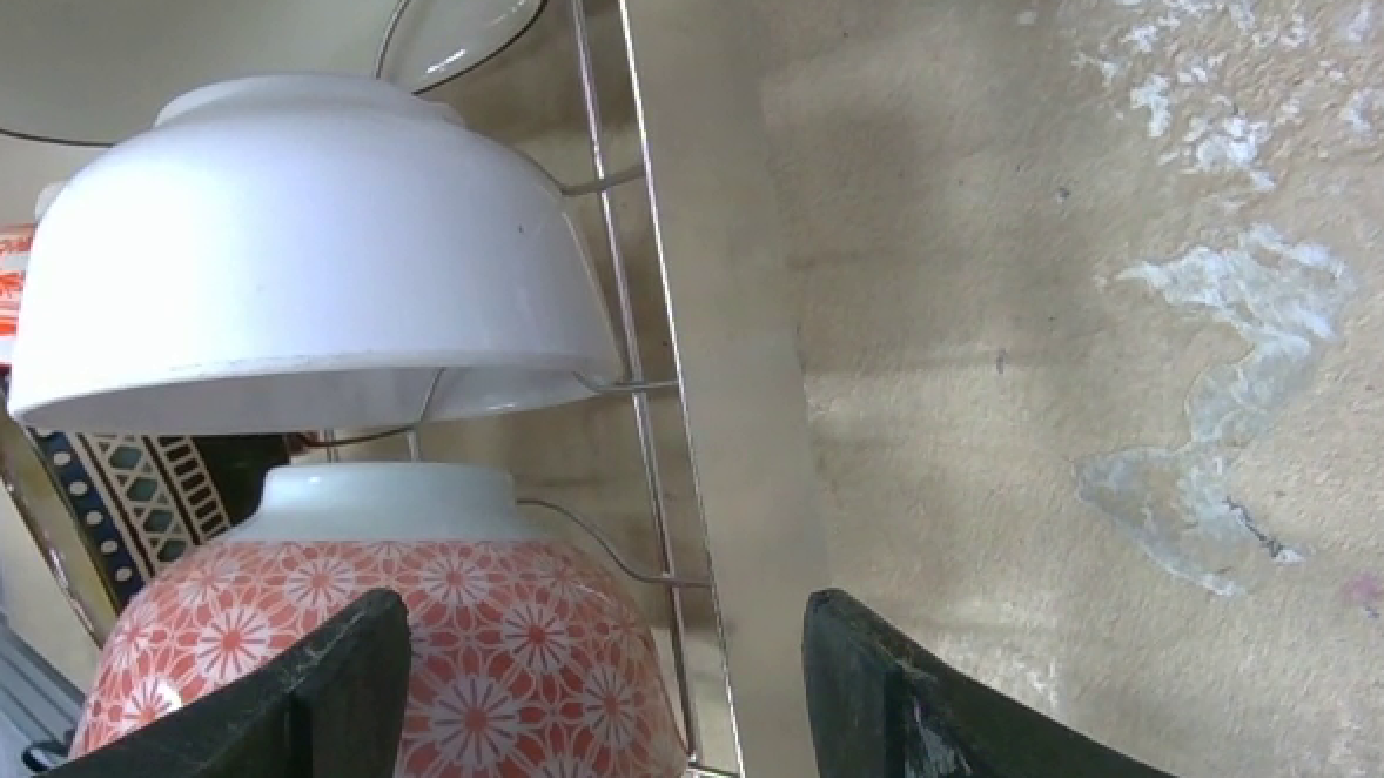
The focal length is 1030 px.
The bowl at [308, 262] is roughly 92 mm across.
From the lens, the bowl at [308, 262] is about 149 mm away.
